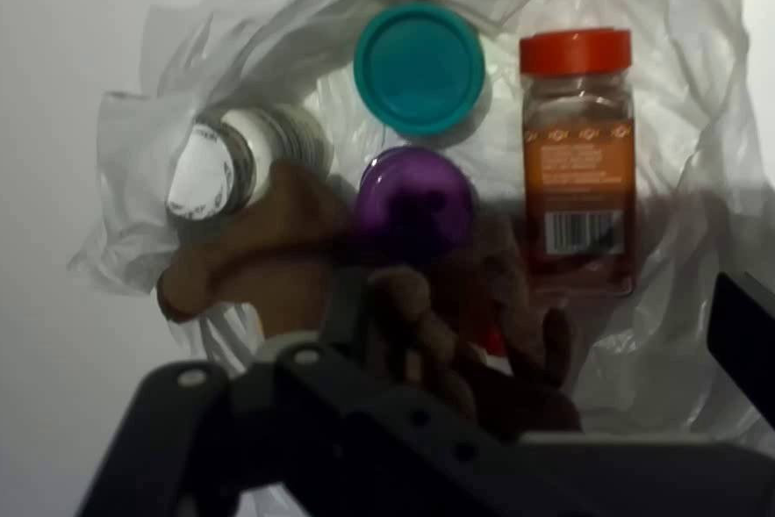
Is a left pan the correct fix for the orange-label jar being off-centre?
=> no
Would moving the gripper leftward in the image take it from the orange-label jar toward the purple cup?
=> yes
